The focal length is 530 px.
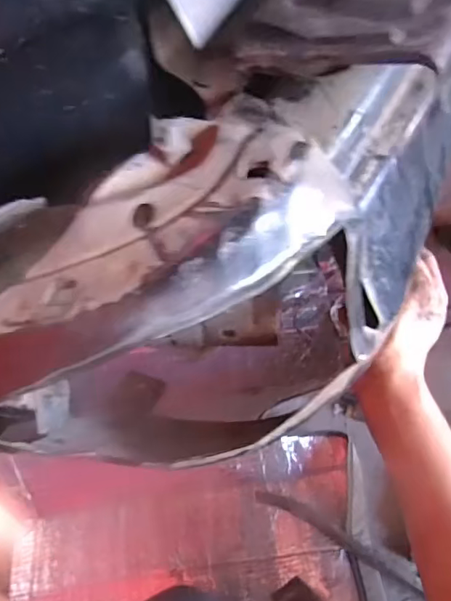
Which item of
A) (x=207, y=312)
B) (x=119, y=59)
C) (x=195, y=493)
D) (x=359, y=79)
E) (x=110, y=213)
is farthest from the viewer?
(x=195, y=493)

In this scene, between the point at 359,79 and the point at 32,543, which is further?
the point at 32,543

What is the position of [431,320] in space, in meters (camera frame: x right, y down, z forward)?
(0.159, 0.017, 0.392)

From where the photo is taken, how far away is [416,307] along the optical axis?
15.27 inches

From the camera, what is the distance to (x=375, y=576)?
2.350 feet

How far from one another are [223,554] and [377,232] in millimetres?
638

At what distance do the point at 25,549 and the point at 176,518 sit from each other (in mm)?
246

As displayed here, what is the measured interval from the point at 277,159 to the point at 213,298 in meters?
0.066

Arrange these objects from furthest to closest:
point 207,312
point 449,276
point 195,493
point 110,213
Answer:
1. point 449,276
2. point 195,493
3. point 110,213
4. point 207,312

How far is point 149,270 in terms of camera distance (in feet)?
0.671

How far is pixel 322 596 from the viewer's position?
2.366 ft

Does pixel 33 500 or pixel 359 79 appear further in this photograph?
pixel 33 500

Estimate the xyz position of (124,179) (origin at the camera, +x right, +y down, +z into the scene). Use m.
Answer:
(-0.040, -0.047, 0.238)

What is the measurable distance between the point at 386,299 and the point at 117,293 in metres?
0.203

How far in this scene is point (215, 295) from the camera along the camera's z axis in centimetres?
20.3

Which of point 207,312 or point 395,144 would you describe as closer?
point 207,312

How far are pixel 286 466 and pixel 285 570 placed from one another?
163 mm

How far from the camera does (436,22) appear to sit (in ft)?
0.781

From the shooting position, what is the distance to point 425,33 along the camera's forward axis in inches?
9.25

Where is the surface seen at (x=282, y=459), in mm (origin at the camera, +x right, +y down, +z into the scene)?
(95, 264, 831)

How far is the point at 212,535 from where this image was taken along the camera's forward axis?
2.609 feet

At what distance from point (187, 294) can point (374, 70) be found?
0.664 ft

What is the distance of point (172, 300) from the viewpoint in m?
0.200
